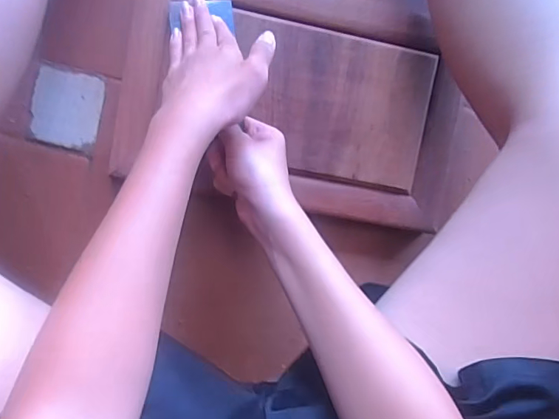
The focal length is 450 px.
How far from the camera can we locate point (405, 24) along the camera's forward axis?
20.33 inches

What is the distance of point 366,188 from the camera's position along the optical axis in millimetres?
508

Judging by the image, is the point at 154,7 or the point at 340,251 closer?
the point at 154,7

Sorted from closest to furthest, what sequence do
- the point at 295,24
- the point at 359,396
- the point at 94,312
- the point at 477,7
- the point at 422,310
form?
the point at 94,312, the point at 359,396, the point at 422,310, the point at 477,7, the point at 295,24

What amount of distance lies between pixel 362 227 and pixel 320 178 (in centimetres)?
8.3

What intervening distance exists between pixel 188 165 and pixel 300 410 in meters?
0.214

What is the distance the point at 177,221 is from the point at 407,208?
11.64 inches

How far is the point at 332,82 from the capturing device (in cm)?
49.4

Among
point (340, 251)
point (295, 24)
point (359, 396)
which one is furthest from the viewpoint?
point (340, 251)

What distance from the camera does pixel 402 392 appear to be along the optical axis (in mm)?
318

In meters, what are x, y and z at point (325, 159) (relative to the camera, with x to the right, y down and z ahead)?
(0.049, -0.054, 0.496)

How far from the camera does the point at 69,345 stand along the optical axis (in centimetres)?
24.3

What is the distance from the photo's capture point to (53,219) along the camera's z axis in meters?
0.477

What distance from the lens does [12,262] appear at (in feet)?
1.531

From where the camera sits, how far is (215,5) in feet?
1.512

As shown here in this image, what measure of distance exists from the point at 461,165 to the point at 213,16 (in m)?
0.318

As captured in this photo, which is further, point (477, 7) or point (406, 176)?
point (406, 176)

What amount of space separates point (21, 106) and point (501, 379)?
1.666ft

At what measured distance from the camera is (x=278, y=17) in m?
0.481

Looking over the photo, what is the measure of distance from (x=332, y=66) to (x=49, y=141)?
0.317 meters

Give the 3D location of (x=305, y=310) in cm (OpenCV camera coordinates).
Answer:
(2.0, 8.2, 36.5)

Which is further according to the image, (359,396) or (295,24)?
(295,24)

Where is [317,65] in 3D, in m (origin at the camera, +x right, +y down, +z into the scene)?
(0.039, -0.154, 0.489)
